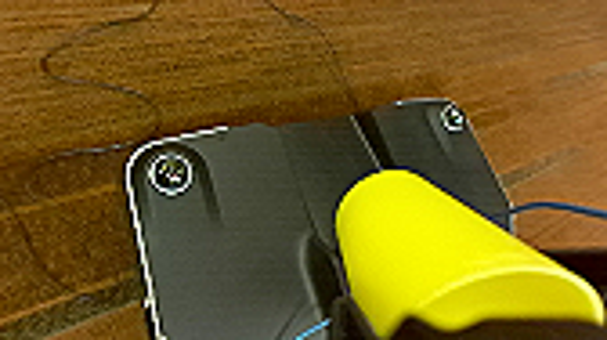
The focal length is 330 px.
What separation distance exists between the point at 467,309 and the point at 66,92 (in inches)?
32.50

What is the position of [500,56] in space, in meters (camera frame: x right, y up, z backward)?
(0.764, 0.442, -1.269)

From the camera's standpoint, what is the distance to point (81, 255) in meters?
0.624

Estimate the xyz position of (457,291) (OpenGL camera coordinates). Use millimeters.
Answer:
(72, -57, -154)

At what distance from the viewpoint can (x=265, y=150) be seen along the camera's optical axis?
0.502 m

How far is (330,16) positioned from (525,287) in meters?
0.998

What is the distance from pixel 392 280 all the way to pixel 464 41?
1316 millimetres

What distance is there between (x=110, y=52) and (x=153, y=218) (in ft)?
1.731

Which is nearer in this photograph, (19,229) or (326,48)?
(19,229)

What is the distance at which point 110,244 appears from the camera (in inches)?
25.38

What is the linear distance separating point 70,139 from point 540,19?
1.802 m

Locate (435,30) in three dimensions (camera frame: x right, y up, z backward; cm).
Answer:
(47.2, 50.0, -117.3)

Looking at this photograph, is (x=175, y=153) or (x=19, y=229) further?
(x=19, y=229)

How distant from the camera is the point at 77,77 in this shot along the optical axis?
71.0 cm

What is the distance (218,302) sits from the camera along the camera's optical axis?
41.4 cm

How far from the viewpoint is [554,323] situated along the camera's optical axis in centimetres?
9.1

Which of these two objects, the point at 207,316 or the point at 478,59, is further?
the point at 478,59

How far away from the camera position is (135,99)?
741 mm

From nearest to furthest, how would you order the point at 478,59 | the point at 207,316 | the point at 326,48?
the point at 207,316
the point at 326,48
the point at 478,59

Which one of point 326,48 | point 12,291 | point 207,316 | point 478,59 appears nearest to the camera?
point 207,316

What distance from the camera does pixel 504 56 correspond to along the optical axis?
127.7cm

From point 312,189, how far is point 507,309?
0.390m

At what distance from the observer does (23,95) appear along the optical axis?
66.5 cm
